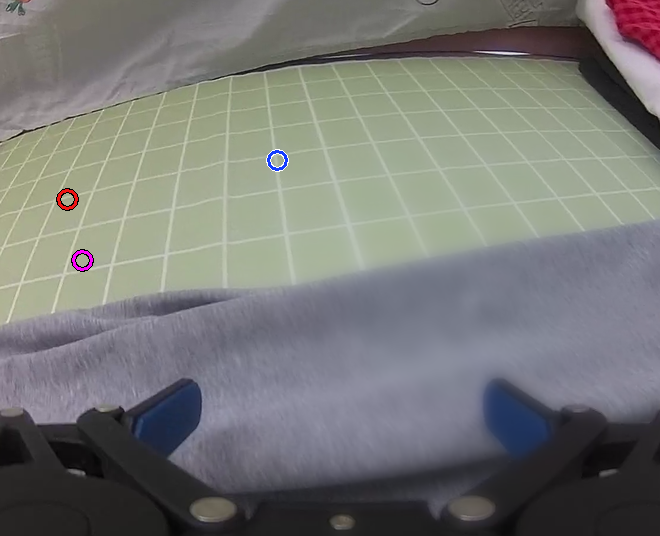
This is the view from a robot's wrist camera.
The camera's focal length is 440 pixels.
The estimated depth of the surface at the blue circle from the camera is 327 millimetres.
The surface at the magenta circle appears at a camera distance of 264 millimetres.
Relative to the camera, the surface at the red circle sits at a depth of 317 millimetres.
